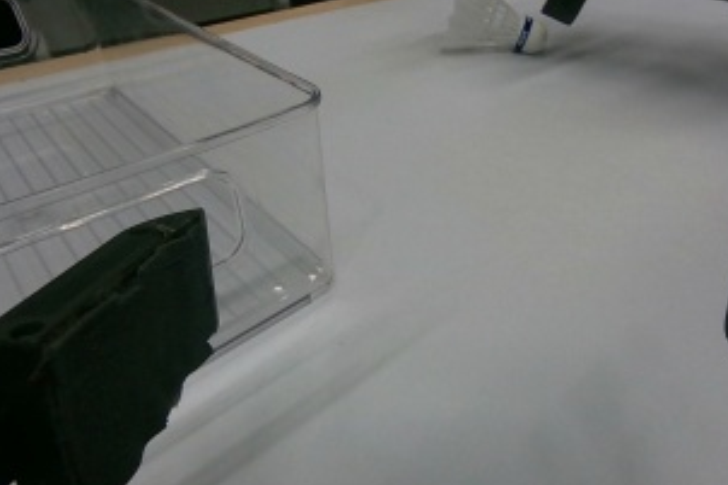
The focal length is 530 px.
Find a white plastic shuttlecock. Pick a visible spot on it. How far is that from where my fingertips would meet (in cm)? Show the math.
Where the fingertips would meet: at (466, 247), depth ≈ 11.4 cm
White plastic shuttlecock: at (488, 25), depth ≈ 39.7 cm
Forward = object depth - fingertip depth = 39.7 - 11.4 = 28.3 cm
Right of the fingertips ≈ 4.0 cm
Down from the fingertips ≈ -15.0 cm
Total distance = √(forward² + right² + down²) = √(28.3² + 4.0² + (-15.0)²) = 32.3 cm
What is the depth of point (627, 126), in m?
0.320
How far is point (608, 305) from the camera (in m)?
0.199
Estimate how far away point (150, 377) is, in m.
0.071
